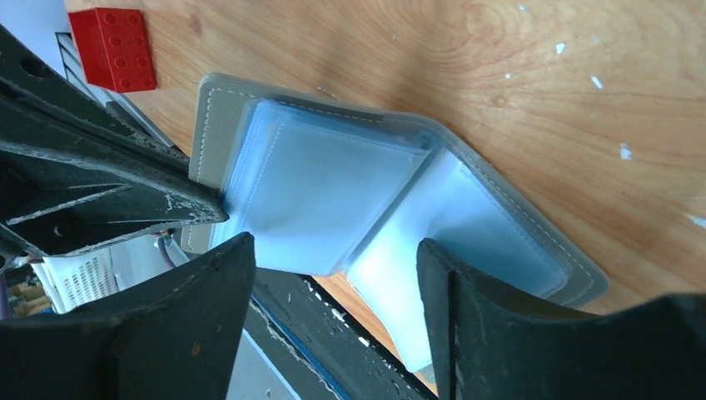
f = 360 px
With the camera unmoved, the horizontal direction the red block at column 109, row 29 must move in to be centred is right.
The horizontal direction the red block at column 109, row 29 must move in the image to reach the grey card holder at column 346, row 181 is right.
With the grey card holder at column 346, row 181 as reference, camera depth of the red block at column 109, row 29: farther.
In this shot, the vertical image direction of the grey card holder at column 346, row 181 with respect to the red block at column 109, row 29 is down.
